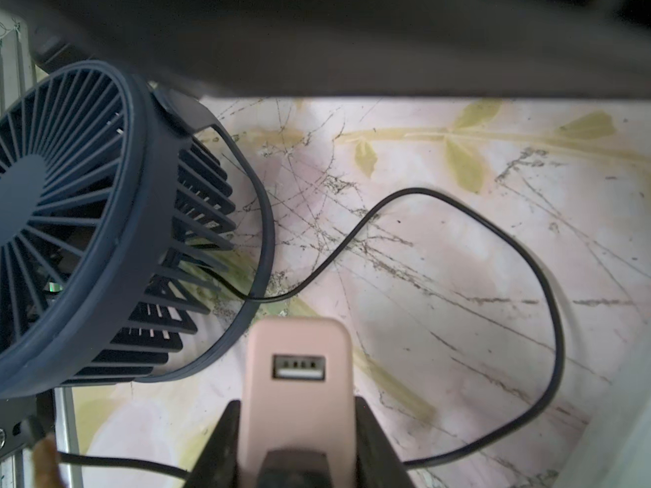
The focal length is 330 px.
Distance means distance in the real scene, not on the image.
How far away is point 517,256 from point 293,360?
0.409 ft

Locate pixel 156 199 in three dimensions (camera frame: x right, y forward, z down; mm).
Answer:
(-56, 103, -14)

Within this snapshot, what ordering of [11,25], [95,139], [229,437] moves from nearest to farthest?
1. [229,437]
2. [95,139]
3. [11,25]

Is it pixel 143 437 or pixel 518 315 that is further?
pixel 143 437

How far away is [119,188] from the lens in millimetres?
95

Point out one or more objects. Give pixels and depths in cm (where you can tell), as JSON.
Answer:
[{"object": "black cable", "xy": [488, 221]}, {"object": "pink USB adapter", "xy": [297, 341], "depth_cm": 8.1}]

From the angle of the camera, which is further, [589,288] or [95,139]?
[589,288]

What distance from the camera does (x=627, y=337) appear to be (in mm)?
145

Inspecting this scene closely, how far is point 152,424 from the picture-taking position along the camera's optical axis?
18.7 centimetres

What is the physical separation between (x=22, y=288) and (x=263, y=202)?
11.6cm

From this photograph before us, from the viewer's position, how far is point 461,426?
15.4cm

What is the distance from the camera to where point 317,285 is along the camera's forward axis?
0.18 metres

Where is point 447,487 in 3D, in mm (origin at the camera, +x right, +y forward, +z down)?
(49, 151, 94)

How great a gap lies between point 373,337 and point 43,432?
21.0 cm

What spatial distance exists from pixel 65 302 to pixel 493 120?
0.20 m

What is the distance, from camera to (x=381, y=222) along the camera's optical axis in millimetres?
178

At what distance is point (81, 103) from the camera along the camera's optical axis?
0.385 ft

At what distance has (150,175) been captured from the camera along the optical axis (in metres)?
0.10
